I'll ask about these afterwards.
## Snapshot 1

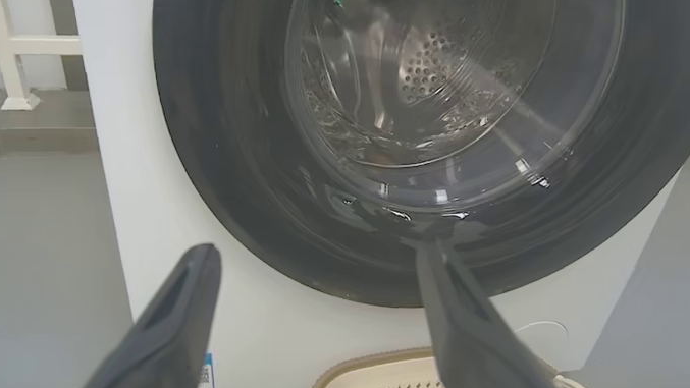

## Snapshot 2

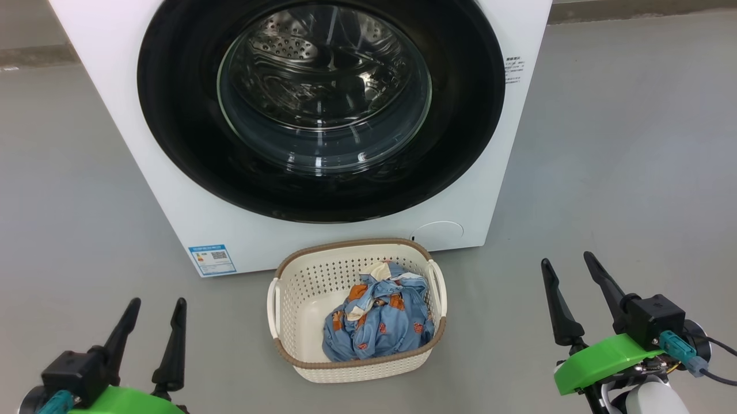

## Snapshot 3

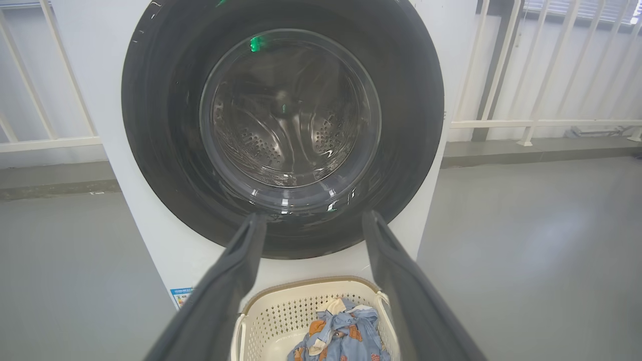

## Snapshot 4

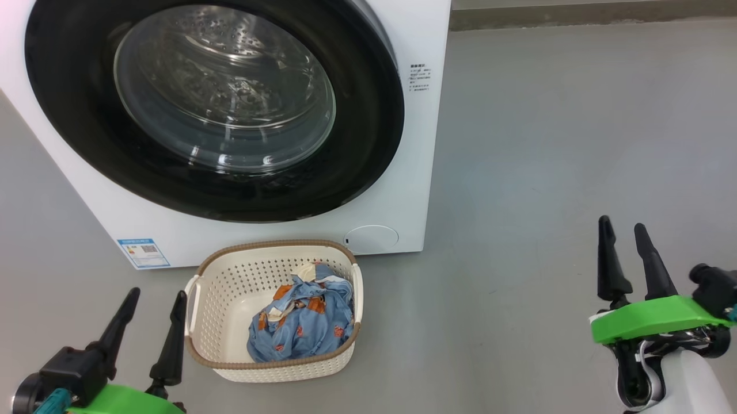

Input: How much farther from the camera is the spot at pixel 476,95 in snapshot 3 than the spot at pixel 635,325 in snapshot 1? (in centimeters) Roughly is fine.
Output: 54 centimeters
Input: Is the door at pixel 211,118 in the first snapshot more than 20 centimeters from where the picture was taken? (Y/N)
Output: Y
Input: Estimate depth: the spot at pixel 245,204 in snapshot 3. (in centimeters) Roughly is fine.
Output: 44 centimeters
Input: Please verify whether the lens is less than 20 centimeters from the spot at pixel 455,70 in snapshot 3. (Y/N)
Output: N
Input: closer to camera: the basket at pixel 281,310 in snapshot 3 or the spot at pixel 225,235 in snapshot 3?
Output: the spot at pixel 225,235 in snapshot 3
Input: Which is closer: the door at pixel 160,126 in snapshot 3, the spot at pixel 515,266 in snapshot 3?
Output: the door at pixel 160,126 in snapshot 3
